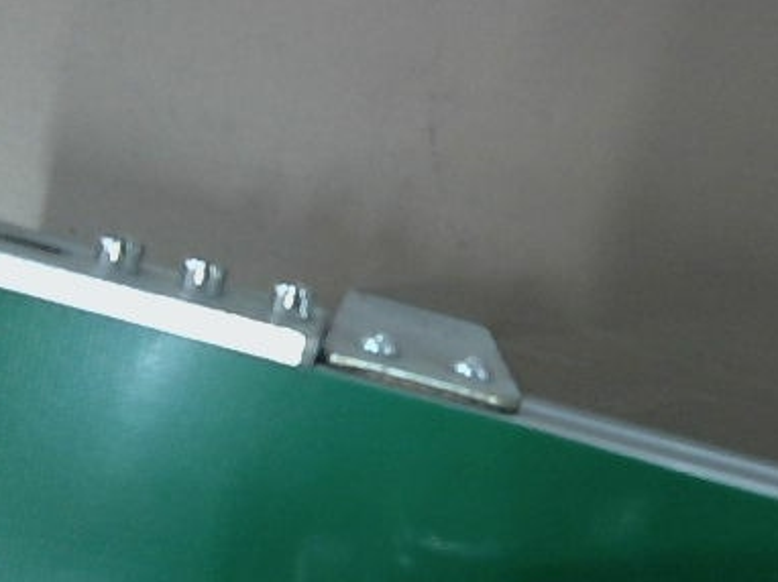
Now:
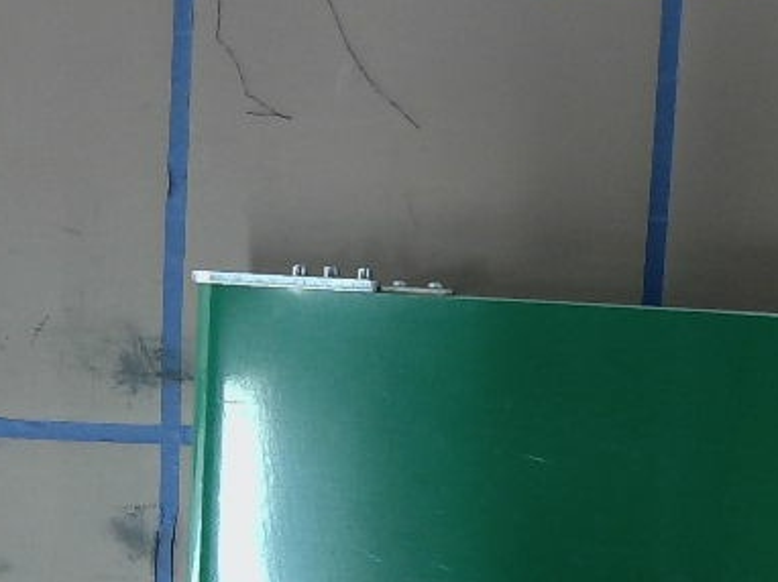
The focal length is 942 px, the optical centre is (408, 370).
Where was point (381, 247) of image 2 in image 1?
[352, 203]
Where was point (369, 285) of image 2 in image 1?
[296, 348]
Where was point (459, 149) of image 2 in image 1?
[573, 20]
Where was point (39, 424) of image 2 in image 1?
out of view
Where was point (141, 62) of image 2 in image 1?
out of view
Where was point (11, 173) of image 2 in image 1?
out of view
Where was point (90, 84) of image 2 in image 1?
out of view
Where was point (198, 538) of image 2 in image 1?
out of view
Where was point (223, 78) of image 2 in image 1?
out of view
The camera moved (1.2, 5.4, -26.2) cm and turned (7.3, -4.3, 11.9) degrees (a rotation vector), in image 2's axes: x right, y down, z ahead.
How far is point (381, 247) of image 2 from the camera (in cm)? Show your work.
Match in image 1: (352, 203)
Lens distortion: small
Corrected for the turn = (352, 203) rotated by (-7.3, 4.3, -11.9) degrees = (402, 332)
Shift in y = 332 - 247 = 85 px
Pixels from centre = 332 - 370 = -38 px
Depth = (focal length * move down - pixels from centre * move ahead) / shift = (942 * 5.4 - (-38) * (-26.2)) / 85 = (5086.8 - 995.6) / 85 = 4091.2 / 85 = 48.1 cm
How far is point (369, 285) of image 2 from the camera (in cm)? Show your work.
Match in image 1: (296, 348)
Lens distortion: small
Corrected for the turn = (296, 348) rotated by (-7.3, 4.3, -11.9) degrees = (377, 484)
Shift in y = 484 - 285 = 199 px
Pixels from centre = 484 - 370 = 114 px
Depth = (focal length * move down - pixels from centre * move ahead) / shift = (942 * 5.4 - 114 * (-26.2)) / 199 = (5086.8 - (-2986.8)) / 199 = 8073.6 / 199 = 40.6 cm
